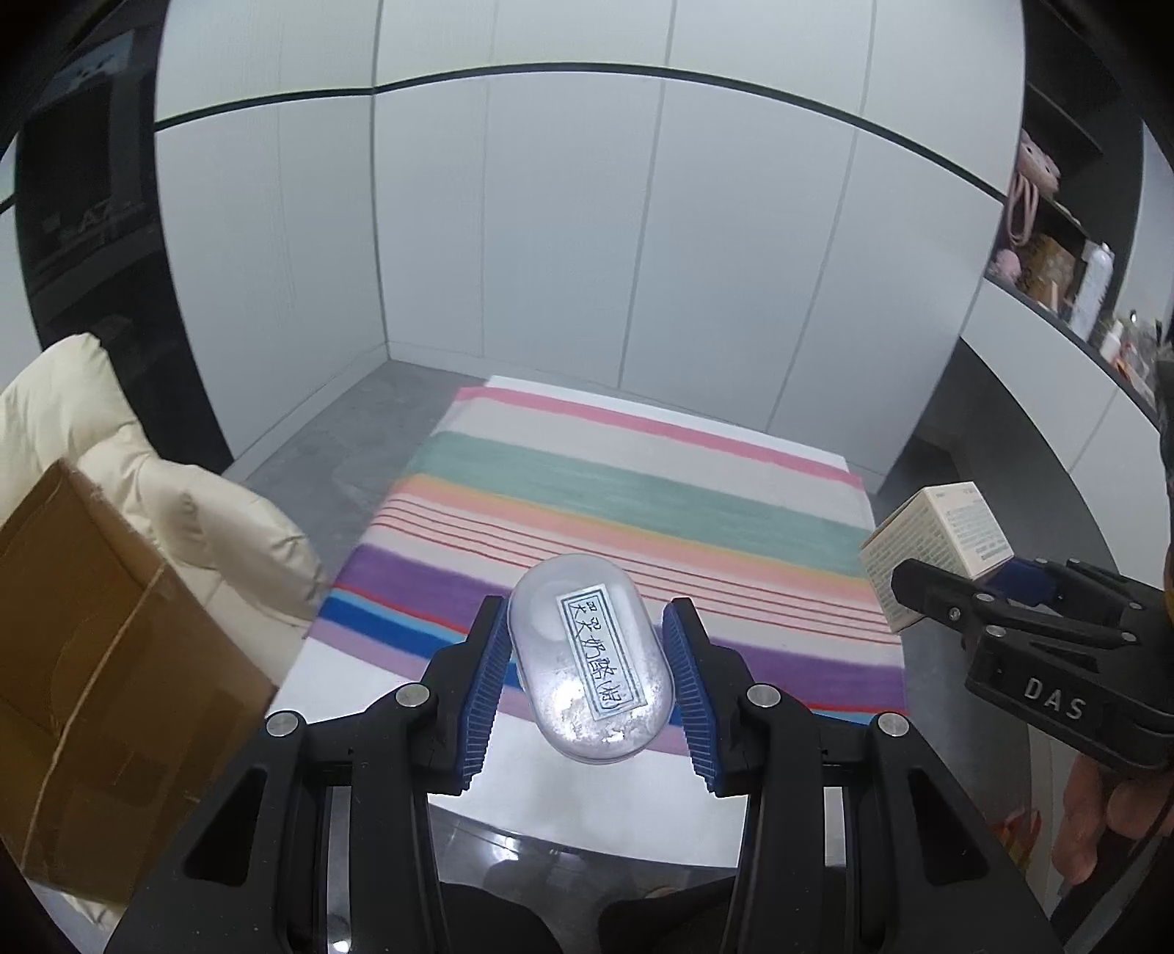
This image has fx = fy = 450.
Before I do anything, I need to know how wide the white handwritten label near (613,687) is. 1.3 cm
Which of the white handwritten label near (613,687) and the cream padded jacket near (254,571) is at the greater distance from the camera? the cream padded jacket
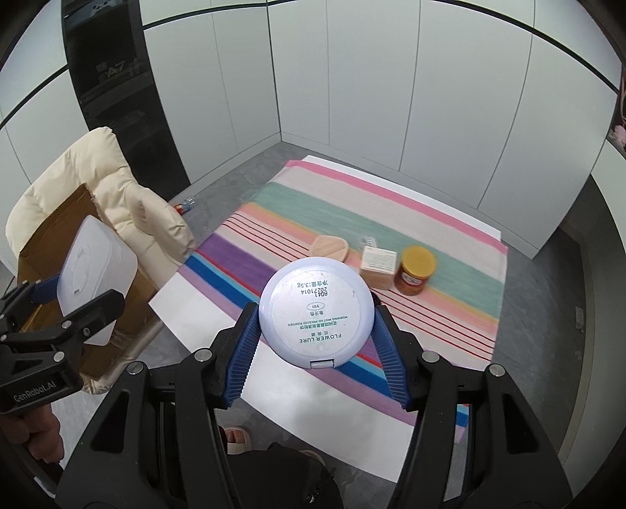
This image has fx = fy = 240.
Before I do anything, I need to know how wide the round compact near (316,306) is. 5.5 cm
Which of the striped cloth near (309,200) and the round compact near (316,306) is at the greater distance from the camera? the striped cloth
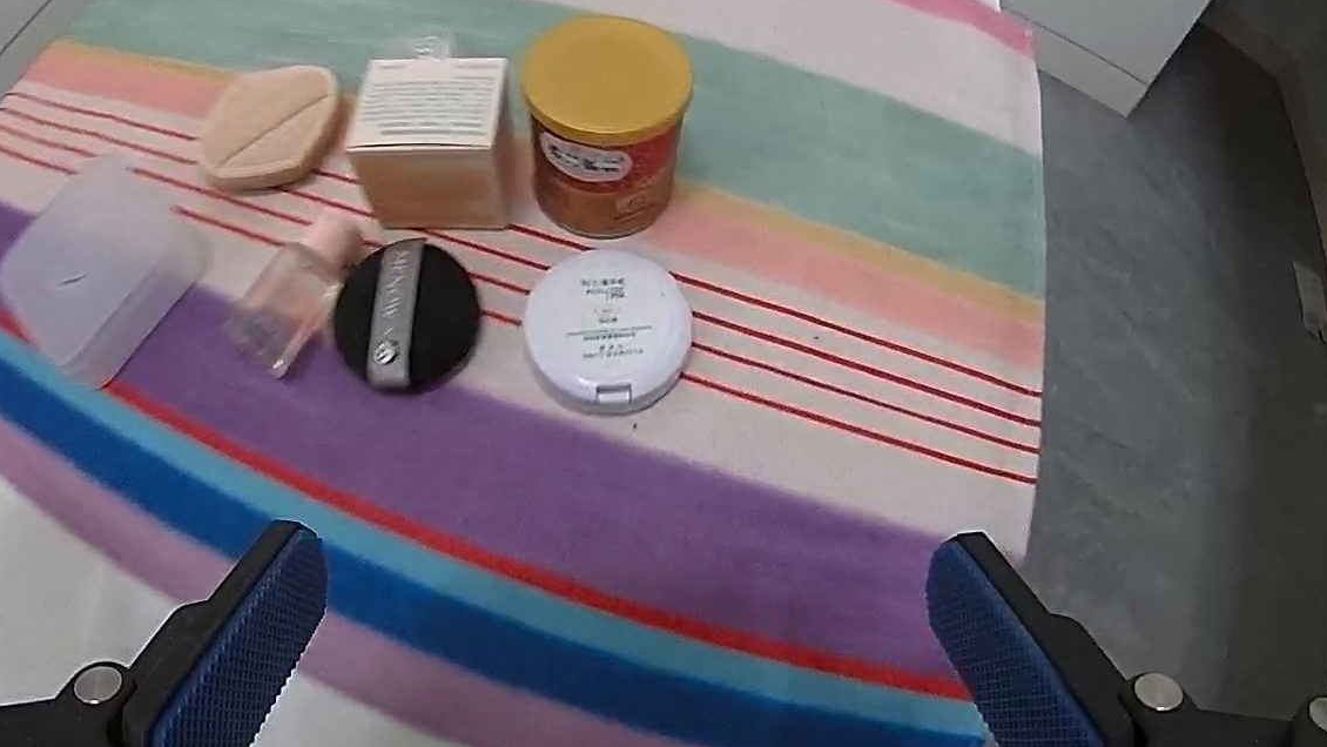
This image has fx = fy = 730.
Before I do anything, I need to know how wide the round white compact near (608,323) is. 5.6 cm
